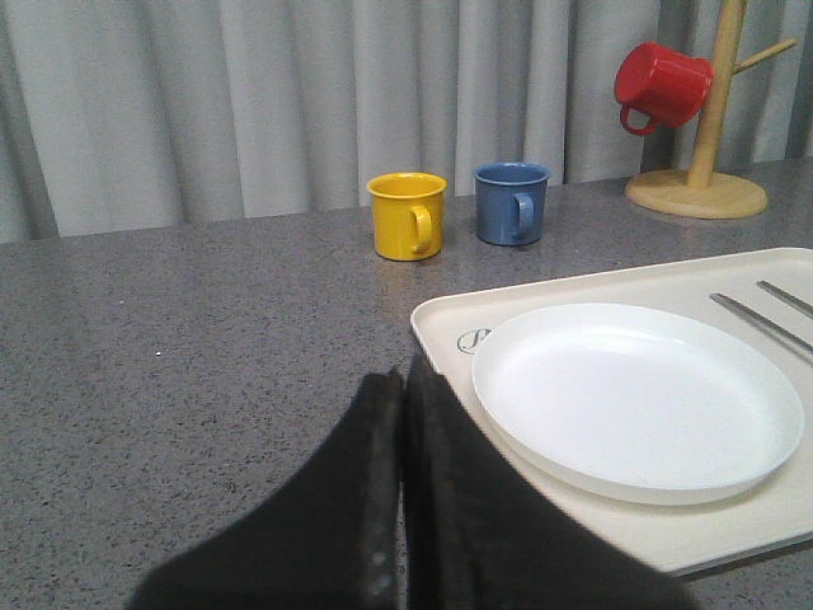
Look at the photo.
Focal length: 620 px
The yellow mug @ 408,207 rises 6.8 centimeters from the table.
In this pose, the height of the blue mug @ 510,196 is 6.7 centimeters.
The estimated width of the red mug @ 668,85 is 9.5 centimeters.
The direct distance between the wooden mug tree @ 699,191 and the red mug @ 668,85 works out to 14.7 centimeters.
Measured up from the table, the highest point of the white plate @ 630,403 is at 2.0 centimeters.
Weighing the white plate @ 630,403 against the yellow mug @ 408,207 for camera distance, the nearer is the white plate.
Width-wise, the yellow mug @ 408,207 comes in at 6.7 centimeters.
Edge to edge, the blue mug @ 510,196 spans 6.7 centimeters.
